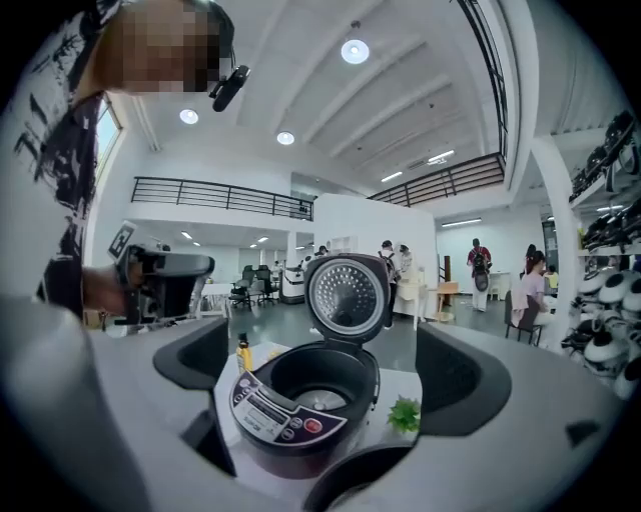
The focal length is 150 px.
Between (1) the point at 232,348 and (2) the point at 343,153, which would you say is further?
(2) the point at 343,153

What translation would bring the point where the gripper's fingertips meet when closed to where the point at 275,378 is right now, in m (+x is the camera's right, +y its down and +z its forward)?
(-0.097, 0.254, 0.187)

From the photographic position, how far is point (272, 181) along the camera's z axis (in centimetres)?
497.1

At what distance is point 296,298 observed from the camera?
421.3 centimetres

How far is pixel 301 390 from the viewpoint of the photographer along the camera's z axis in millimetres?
338

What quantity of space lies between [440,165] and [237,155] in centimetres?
825.6

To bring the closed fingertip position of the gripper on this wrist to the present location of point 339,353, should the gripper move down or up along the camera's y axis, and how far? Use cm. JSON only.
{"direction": "down", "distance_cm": 23.4}

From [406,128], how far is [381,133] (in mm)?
947

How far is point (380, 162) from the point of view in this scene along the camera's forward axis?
20.431ft

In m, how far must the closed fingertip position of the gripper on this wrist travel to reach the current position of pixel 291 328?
2.83

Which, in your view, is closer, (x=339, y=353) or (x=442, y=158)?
(x=339, y=353)

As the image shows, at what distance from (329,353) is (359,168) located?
26.278ft

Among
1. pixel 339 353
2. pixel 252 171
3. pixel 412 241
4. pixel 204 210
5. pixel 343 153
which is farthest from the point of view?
pixel 343 153

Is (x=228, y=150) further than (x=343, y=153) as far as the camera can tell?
No

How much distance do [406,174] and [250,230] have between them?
7.59m

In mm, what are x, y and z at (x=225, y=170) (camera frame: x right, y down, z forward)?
(-3008, -2622, 4078)

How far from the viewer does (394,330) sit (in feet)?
7.42

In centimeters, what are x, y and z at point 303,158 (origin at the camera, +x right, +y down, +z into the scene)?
(-62.0, -382.7, 561.0)

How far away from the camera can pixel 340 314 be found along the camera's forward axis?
1.451ft

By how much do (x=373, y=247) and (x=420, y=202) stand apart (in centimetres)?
203.2

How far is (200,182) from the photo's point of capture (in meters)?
3.61

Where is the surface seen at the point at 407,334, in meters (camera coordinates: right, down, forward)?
(1.424, 1.347, 2.063)

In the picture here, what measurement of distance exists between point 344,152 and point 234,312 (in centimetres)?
712.3

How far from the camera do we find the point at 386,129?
434.0 centimetres

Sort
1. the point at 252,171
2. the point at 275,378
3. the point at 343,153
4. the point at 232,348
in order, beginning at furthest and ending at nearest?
the point at 343,153, the point at 252,171, the point at 232,348, the point at 275,378

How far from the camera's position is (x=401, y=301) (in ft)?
8.98

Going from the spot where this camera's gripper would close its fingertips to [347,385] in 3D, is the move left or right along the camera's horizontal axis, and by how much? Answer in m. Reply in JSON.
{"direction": "right", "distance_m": 0.082}
